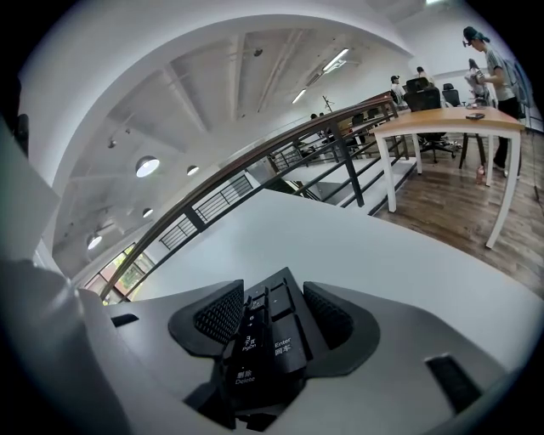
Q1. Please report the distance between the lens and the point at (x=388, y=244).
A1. ~0.102 metres

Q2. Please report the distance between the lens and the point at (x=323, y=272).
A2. ~0.124 metres

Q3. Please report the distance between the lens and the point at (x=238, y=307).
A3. ~0.095 metres

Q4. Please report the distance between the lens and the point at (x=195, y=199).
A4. ~0.708 metres

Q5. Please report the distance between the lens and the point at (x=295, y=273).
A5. ~0.143 metres

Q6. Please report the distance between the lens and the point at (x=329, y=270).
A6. ~0.122 metres

